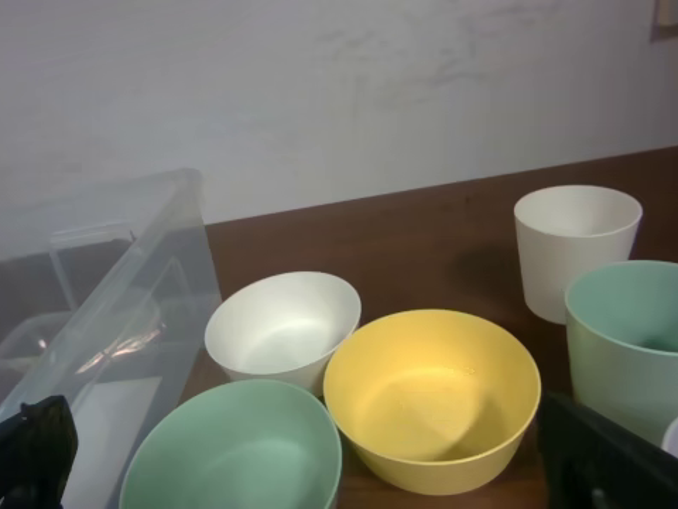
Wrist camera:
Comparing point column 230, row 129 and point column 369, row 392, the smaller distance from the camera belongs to point column 369, row 392.
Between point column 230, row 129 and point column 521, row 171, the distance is 375 millimeters.
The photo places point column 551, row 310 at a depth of 351 millimeters.
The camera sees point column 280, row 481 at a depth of 274 millimeters.
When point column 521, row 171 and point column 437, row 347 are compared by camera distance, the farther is point column 521, row 171.
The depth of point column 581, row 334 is 240 millimeters.
